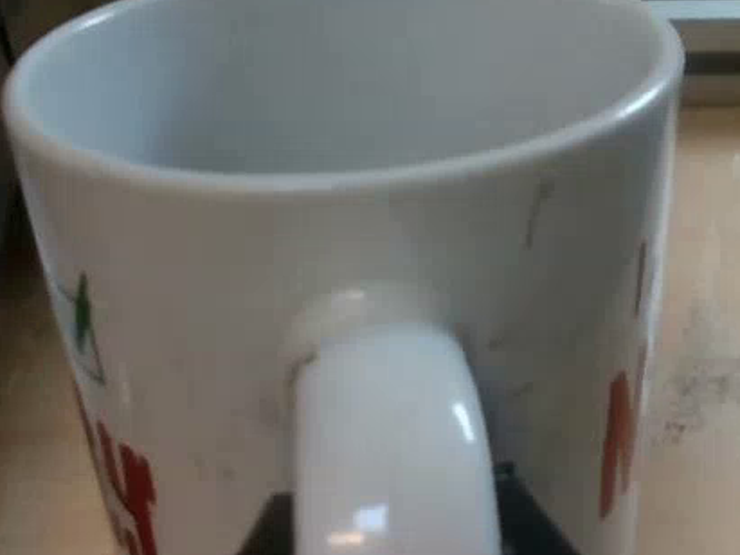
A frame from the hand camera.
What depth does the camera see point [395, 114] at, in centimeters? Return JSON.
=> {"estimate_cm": 17.1}
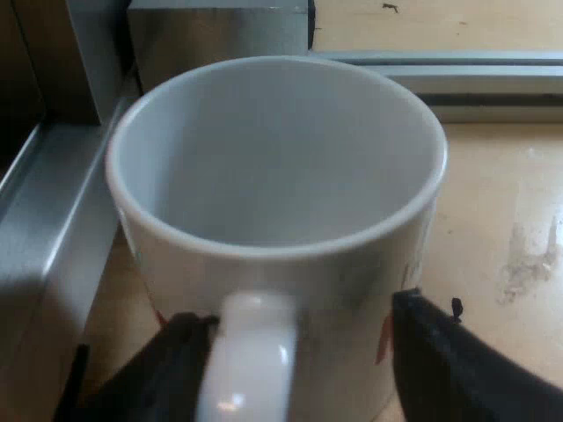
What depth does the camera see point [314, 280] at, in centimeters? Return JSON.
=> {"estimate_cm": 11.2}
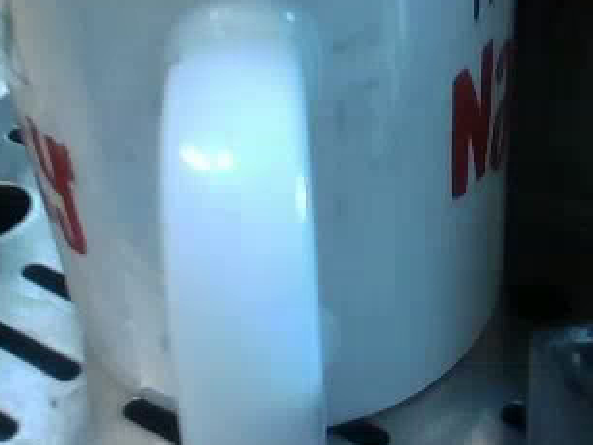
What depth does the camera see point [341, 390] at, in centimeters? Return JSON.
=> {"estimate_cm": 19.1}
